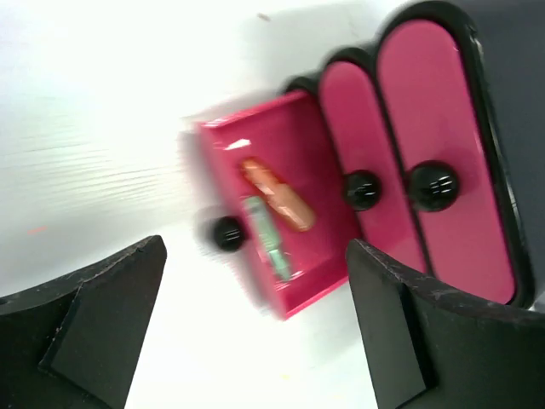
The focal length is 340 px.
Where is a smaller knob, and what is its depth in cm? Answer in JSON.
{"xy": [362, 185], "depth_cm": 23.6}
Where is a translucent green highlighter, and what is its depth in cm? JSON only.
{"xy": [261, 223], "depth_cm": 28.7}
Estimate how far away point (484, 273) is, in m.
0.20
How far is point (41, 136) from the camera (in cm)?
23.2
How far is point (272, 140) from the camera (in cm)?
30.4
